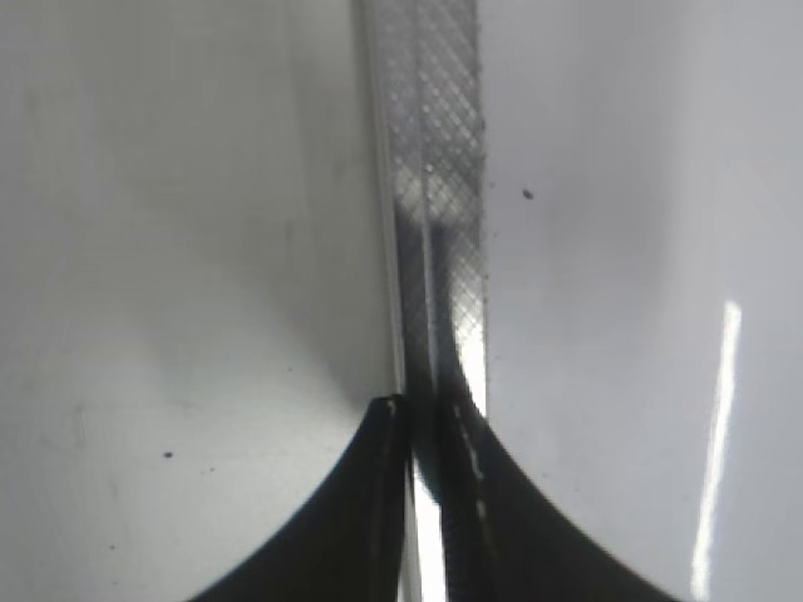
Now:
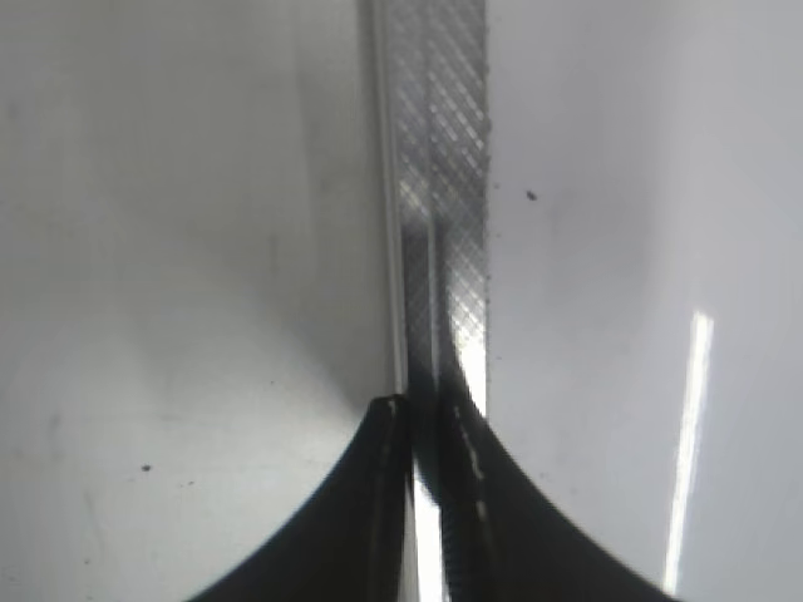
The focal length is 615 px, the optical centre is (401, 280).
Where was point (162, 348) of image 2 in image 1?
[166, 349]
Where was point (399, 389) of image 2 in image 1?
[398, 389]
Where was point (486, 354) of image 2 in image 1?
[485, 353]
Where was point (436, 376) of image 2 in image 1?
[434, 376]
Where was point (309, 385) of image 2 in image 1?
[311, 385]
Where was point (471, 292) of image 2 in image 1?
[468, 292]
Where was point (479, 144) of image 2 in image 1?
[474, 144]
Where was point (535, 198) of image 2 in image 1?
[531, 197]
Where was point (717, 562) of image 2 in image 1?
[728, 560]
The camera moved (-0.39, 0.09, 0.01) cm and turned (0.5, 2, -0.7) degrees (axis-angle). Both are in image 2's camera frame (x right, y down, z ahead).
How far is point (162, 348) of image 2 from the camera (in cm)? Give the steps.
Match in image 1: (166, 349)
Lens distortion: small
Corrected for the turn = (166, 349) rotated by (-0.5, -2, 0.7) degrees = (140, 352)
Shift in x = 140 - 162 = -22 px
Pixels from centre = 140 - 401 = -261 px
Depth = (focal length * move right - pixels from centre * move ahead) / shift = (615 * (-0.39) - (-261) * 0.01) / (-22) = (-239.85 - (-2.61)) / (-22) = -237.24 / (-22) = 10.8 cm
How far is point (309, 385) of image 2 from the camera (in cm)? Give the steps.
Match in image 1: (311, 385)
Lens distortion: small
Corrected for the turn = (311, 385) rotated by (-0.5, -2, 0.7) degrees = (287, 390)
Shift in x = 287 - 309 = -22 px
Pixels from centre = 287 - 401 = -114 px
Depth = (focal length * move right - pixels from centre * move ahead) / shift = (615 * (-0.39) - (-114) * 0.01) / (-22) = (-239.85 - (-1.14)) / (-22) = -238.71 / (-22) = 10.9 cm
